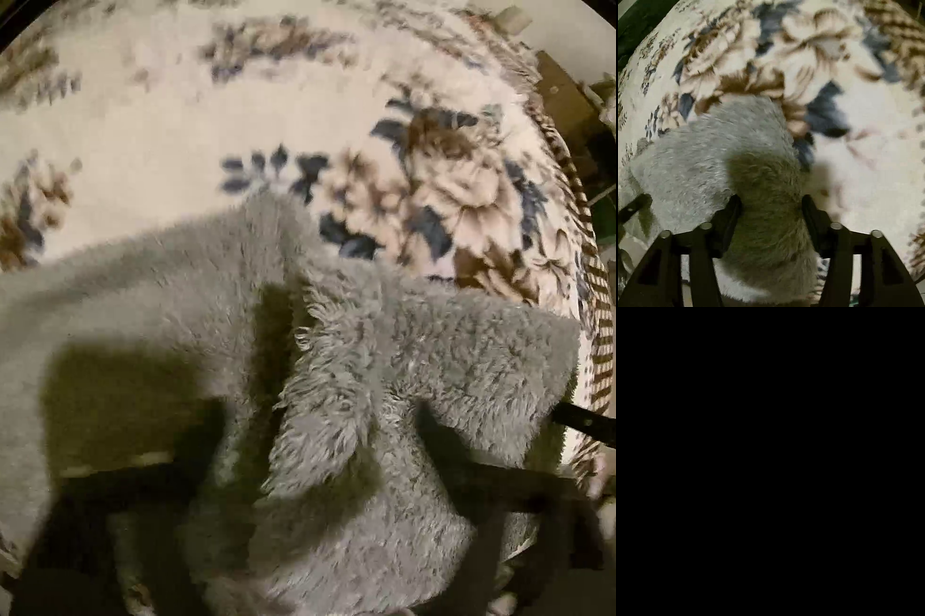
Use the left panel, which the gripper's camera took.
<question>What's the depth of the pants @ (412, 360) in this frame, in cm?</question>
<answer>~13.4 cm</answer>
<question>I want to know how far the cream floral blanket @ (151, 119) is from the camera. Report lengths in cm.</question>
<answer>~18.6 cm</answer>
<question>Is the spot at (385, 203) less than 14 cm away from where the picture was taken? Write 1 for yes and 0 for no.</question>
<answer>0</answer>
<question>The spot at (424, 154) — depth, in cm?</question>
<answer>~24.1 cm</answer>
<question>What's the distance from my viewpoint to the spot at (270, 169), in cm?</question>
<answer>~19.9 cm</answer>
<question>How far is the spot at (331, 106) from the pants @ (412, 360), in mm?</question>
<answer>~242 mm</answer>
